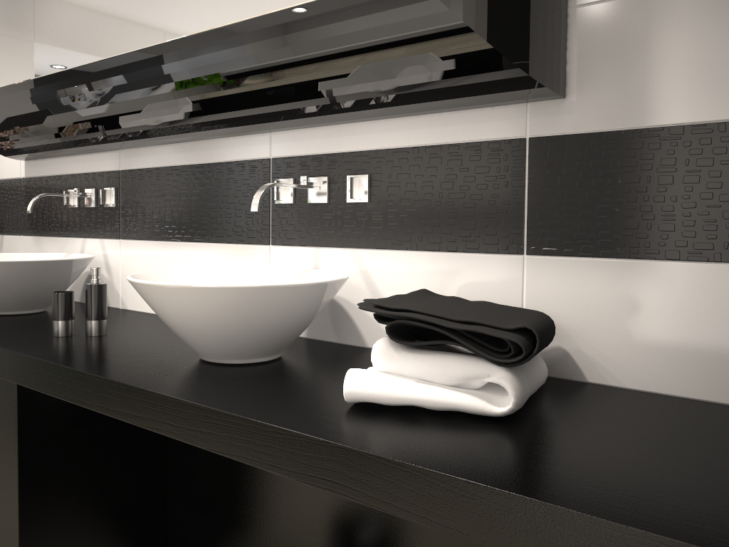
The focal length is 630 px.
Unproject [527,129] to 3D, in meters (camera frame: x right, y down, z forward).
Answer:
(0.39, -0.29, 1.49)

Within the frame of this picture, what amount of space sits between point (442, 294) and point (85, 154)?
5.96ft

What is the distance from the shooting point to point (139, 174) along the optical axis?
2.44 meters

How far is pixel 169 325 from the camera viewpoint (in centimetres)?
152

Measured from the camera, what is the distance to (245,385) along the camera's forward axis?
1.35 m

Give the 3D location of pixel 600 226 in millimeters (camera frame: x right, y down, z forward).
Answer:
(519, -59, 1389)

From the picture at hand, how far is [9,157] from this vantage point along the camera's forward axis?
9.59ft

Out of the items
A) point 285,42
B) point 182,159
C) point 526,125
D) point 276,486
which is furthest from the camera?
point 182,159

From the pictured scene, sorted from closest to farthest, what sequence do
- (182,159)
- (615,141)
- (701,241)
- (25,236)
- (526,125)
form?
1. (701,241)
2. (615,141)
3. (526,125)
4. (182,159)
5. (25,236)

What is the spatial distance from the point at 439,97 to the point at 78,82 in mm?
1400

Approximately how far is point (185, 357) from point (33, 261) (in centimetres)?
93

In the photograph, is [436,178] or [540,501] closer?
[540,501]

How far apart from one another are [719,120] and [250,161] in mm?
1347

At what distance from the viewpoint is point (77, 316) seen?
2325 millimetres

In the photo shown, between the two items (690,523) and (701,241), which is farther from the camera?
(701,241)

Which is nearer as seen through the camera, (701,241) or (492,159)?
(701,241)

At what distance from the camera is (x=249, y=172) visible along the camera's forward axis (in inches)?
81.4

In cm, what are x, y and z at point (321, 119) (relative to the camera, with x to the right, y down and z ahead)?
(-12, -38, 178)

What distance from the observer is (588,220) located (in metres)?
1.40

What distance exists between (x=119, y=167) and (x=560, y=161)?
1.80m

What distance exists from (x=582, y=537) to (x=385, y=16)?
1.12m

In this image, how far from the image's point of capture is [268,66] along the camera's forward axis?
1.67m

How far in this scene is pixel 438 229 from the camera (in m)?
1.64
